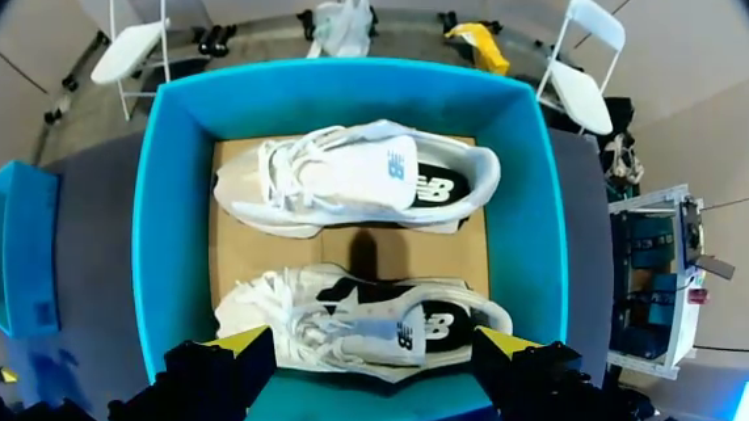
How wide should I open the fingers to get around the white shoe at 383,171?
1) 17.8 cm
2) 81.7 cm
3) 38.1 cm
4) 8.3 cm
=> 4) 8.3 cm
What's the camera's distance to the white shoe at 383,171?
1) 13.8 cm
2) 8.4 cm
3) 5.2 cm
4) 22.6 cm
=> 4) 22.6 cm
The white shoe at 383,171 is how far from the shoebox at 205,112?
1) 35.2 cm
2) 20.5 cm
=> 2) 20.5 cm
